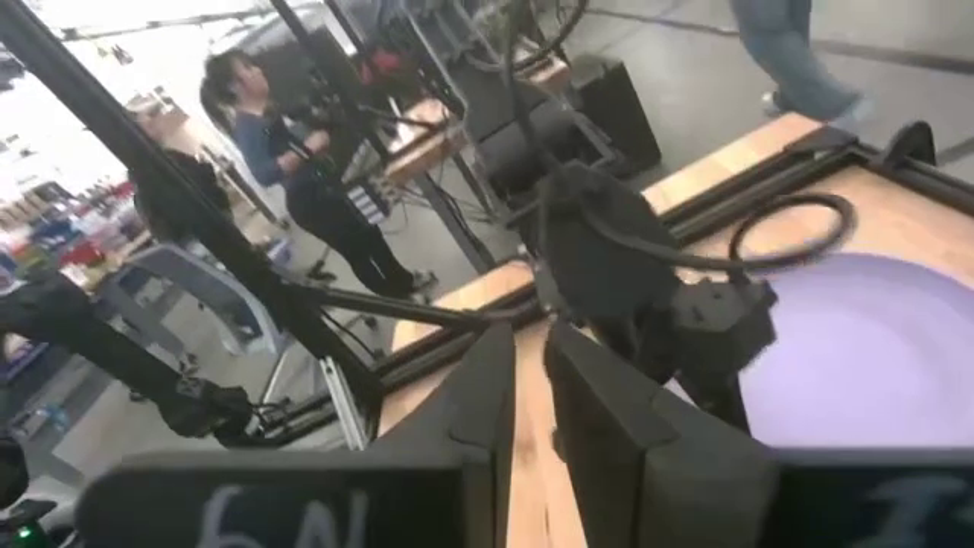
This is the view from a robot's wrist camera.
Would a move to the left bring the gripper in line with the pale lavender plate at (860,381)?
Answer: no
Camera distance of the pale lavender plate? [centimeters]
Answer: about 41.1 cm
